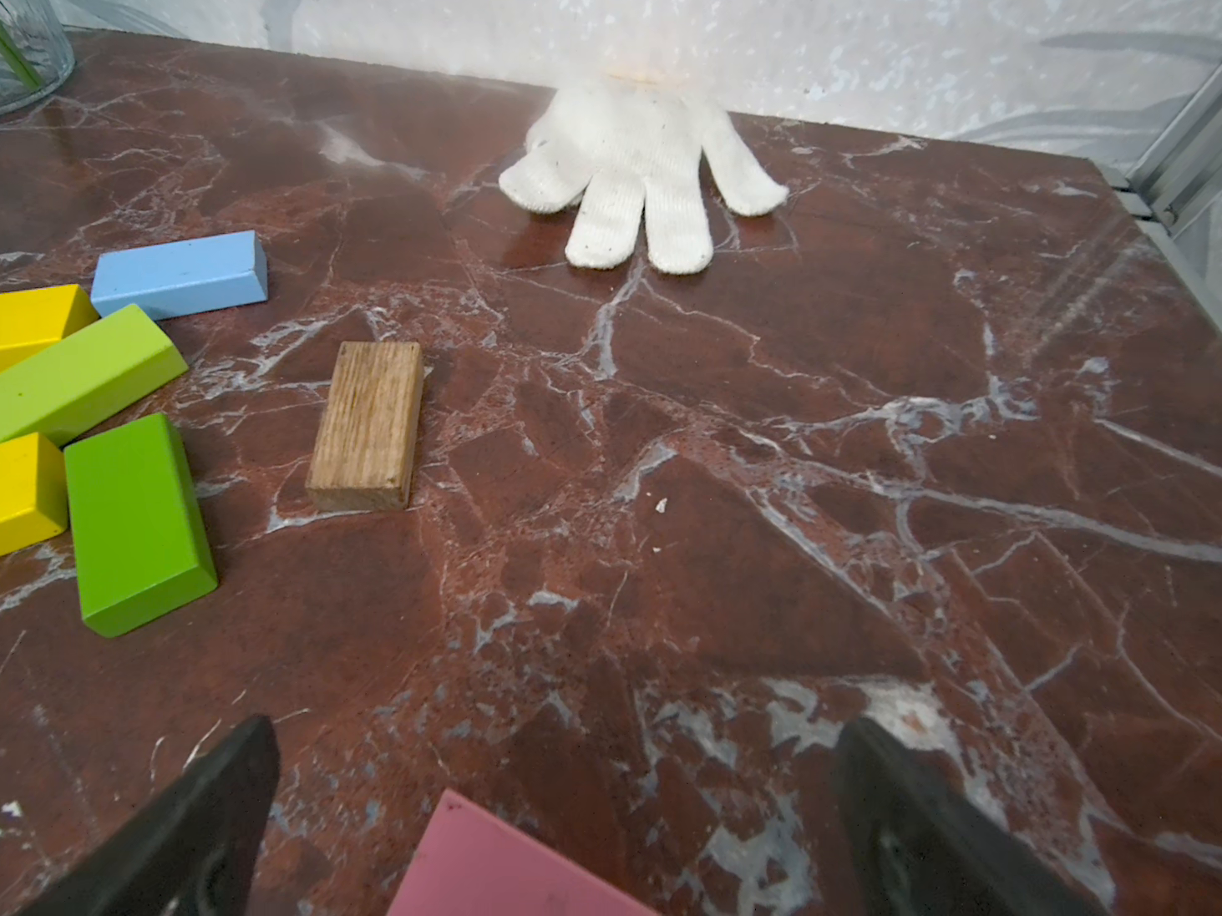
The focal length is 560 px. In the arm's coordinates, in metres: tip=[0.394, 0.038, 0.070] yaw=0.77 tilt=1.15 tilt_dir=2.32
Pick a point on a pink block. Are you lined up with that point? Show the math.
Pink block: pixel (508, 868)
Where the gripper would land if lowered straight down: (547, 798)
Gap right in the image: about -0.009 m
Gap up in the image: about -0.015 m
Image right, in the arm's axes = (cos(yaw), sin(yaw)) = (cos(0.77), sin(0.77)) = (0.718, 0.696)
Image up, in the arm's axes = (-sin(yaw), cos(yaw)) = (-0.696, 0.718)
Move = gap right * image right + gap up * image up = -0.009 * (0.718, 0.696) + (-0.015) * (-0.696, 0.718) = (0.004, -0.017) m
Target = tip + move = (0.394, 0.038) + (0.004, -0.017) = (0.398, 0.021) m
Distance to move = sqrt(0.004^2 + (-0.017)^2) = 0.017 m
Lined up (within 0.02 m)? 0.017 < 0.02, so yes
